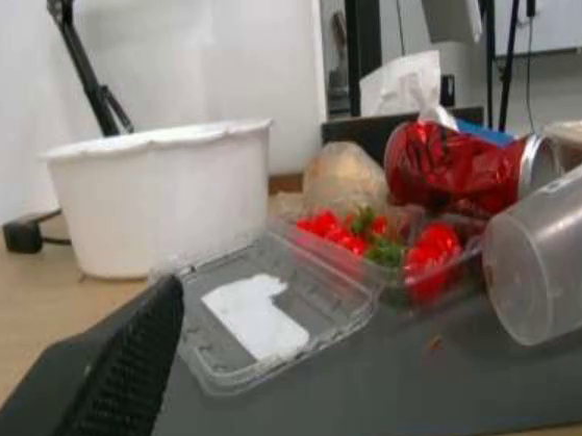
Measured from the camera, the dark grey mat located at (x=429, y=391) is 23.9 cm away.
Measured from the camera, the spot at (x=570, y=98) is 280.0 cm away.
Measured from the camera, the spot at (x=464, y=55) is 273.0 cm away.
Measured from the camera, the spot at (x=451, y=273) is 31.3 cm away.
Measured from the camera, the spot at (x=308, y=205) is 53.3 cm away.
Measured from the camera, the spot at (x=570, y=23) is 240.8 cm away.
